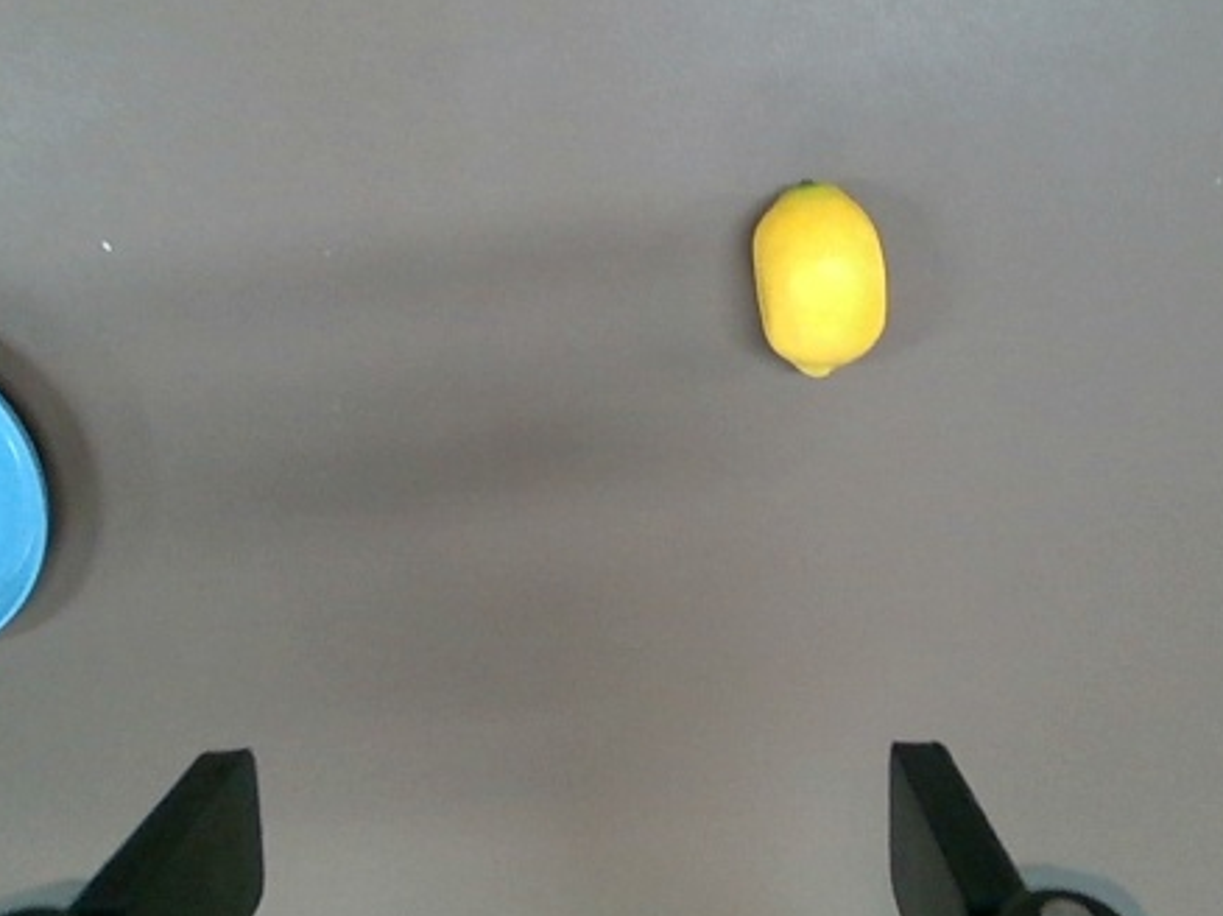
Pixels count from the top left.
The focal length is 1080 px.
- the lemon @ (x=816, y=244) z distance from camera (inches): 19
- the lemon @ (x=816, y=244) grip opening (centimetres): 6
